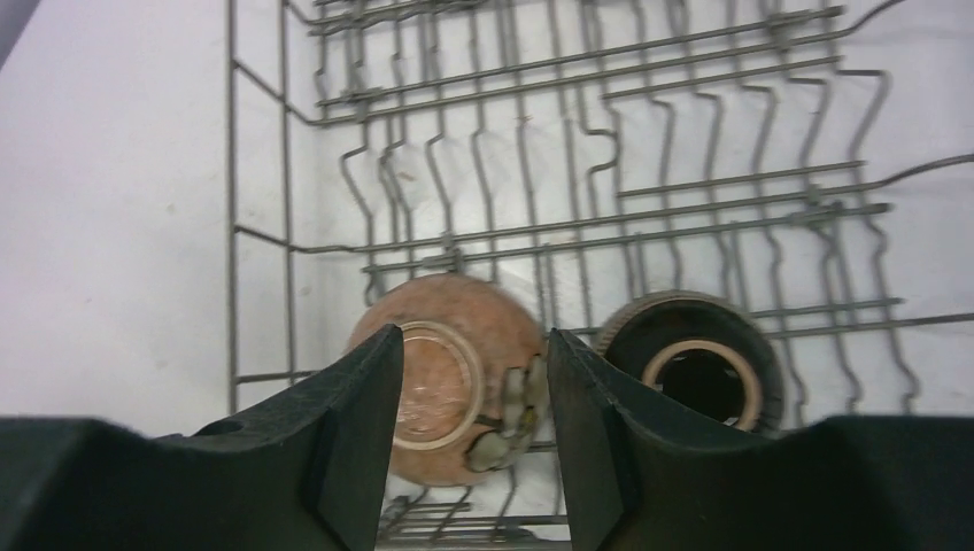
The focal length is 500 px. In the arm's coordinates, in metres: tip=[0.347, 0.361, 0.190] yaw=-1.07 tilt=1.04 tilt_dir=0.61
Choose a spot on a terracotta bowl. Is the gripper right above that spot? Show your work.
Terracotta bowl: pixel (471, 335)
Spot straight below the gripper: (518, 343)
Error right in the image ≈ -0.023 m
Error up in the image ≈ 0.004 m
Image right, in the arm's axes = (cos(yaw), sin(yaw)) = (cos(-1.07), sin(-1.07)) = (0.480, -0.877)
Image up, in the arm's axes = (-sin(yaw), cos(yaw)) = (0.877, 0.480)
Move = error right × image right + error up × image up = -0.023 × (0.480, -0.877) + 0.004 × (0.877, 0.480) = (-0.008, 0.022) m
New position = tip + move = (0.347, 0.361) + (-0.008, 0.022) = (0.339, 0.383) m
Length of the move = √((-0.008)² + 0.022²) = 0.023 m
Lined up (within 0.02 m)? 0.023 ≥ 0.02, so no
